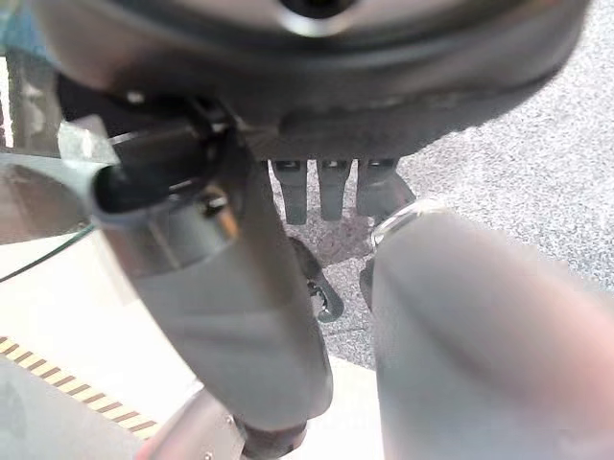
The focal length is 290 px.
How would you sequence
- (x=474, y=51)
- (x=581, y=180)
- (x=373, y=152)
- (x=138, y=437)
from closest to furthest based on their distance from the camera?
(x=474, y=51) → (x=373, y=152) → (x=581, y=180) → (x=138, y=437)

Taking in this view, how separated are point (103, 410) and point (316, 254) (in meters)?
0.85

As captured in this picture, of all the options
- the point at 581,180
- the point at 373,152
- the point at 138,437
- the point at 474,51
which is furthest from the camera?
the point at 138,437

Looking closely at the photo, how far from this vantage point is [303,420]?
10.9cm

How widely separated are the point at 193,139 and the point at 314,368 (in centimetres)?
7.3

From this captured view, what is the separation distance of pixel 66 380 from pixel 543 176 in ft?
4.35

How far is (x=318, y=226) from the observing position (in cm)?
57.4

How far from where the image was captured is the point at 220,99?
62 millimetres

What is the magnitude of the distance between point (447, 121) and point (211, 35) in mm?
50

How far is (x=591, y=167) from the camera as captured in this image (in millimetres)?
461

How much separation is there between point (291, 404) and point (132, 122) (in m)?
0.09

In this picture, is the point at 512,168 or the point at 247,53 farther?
the point at 512,168

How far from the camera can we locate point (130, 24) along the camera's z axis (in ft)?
0.16

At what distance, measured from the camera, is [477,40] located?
0.154ft

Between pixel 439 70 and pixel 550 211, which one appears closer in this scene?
pixel 439 70

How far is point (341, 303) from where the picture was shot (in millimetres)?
600

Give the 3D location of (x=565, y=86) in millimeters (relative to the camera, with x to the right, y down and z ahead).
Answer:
(410, -239, 454)

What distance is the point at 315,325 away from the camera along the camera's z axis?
0.306 feet

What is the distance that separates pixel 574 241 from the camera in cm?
48.4

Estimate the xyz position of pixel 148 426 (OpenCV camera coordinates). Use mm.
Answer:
(-446, 538, 836)

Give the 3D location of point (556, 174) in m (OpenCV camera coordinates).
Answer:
(0.411, -0.105, 0.474)

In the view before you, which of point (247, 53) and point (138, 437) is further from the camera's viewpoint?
point (138, 437)

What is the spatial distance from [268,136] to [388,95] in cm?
2.9
